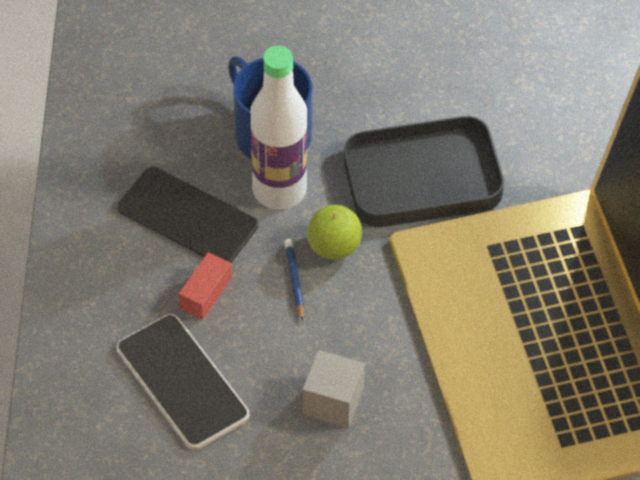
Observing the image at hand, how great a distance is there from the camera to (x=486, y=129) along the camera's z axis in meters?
2.88

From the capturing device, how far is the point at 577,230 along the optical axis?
2809 millimetres

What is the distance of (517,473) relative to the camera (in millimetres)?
2635

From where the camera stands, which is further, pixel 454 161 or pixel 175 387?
pixel 454 161

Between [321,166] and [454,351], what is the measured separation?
0.948 ft

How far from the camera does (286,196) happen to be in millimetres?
2820

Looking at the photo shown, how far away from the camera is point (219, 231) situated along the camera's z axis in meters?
2.81

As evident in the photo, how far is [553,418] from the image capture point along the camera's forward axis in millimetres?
2673

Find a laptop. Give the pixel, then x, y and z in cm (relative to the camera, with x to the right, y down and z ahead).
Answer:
(539, 323), at (23.5, 8.9, 274.0)

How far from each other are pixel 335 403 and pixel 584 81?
1.780 feet

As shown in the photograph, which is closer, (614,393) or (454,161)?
(614,393)

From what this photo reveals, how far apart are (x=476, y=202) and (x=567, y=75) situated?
226 mm

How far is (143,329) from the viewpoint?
2.74 m

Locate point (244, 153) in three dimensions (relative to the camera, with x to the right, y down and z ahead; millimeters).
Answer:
(-85, -97, 2879)

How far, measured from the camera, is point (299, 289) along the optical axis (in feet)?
9.08

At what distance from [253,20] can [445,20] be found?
0.736 ft

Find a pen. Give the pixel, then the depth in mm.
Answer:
(294, 276), 2777 mm

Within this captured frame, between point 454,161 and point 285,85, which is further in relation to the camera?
point 454,161

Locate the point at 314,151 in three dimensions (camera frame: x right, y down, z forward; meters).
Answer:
(-0.006, -0.100, 2.884)
